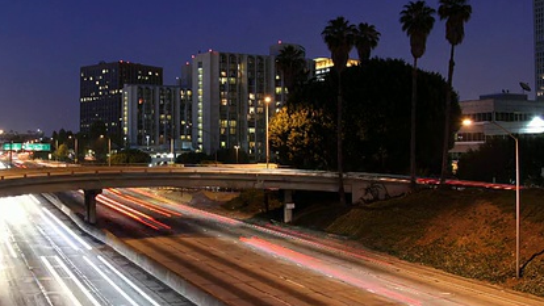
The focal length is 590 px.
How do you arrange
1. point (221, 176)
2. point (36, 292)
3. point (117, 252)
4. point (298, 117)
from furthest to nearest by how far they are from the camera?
point (298, 117) → point (221, 176) → point (117, 252) → point (36, 292)

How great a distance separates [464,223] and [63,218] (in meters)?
43.2

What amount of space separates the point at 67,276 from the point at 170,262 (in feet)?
24.1

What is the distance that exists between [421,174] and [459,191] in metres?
19.2

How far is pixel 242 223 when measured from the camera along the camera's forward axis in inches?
2497

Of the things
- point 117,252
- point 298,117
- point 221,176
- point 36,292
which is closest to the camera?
point 36,292

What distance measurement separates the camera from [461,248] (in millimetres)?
39838

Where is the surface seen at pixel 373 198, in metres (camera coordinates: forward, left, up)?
(60.06, -10.26, -4.65)

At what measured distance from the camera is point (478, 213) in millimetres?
43352

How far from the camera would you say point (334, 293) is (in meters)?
31.2

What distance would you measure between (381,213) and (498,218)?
1295 centimetres

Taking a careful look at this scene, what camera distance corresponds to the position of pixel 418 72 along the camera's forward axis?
72.0 meters

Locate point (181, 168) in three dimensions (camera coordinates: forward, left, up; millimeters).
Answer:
(64510, 9981, -1753)

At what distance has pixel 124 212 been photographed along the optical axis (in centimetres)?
7071

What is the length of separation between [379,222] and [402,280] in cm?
1614

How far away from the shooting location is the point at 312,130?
7041 centimetres

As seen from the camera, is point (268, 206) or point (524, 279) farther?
point (268, 206)

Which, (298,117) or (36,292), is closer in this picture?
(36,292)

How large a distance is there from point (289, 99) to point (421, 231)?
35078 mm

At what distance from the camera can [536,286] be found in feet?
105

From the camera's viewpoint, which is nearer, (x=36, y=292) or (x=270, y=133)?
(x=36, y=292)

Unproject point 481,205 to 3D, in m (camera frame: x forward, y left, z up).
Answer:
(44.25, -15.42, -3.87)

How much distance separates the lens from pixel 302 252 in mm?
44565
